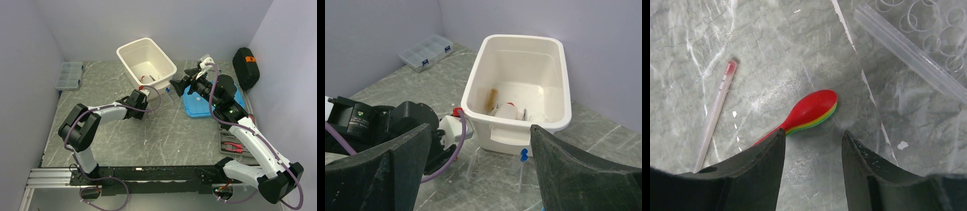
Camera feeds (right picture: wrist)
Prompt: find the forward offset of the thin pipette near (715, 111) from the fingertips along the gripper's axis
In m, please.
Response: 0.017m.

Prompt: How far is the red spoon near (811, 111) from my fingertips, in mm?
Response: 17mm.

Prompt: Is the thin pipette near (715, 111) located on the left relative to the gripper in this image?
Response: Yes.

